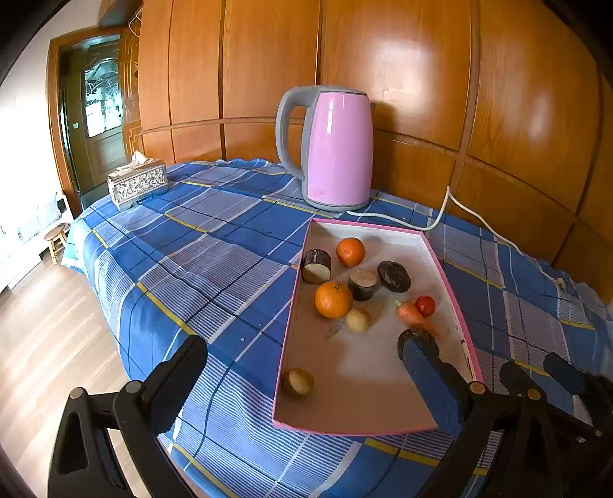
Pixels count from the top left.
farther from viewpoint the spot at pixel 251,118 vs the spot at pixel 371,413: spot at pixel 251,118
farther from viewpoint the spot at pixel 433,141 vs the spot at pixel 456,293: spot at pixel 433,141
farther from viewpoint the spot at pixel 156,226 vs the spot at pixel 143,263: spot at pixel 156,226
distance camera to the spot at pixel 226,88 (cm): 59
3D distance between the spot at pixel 156,226 and the spot at pixel 433,141 (cm): 63
d(the spot at pixel 226,88, the spot at pixel 251,118) (cm): 16
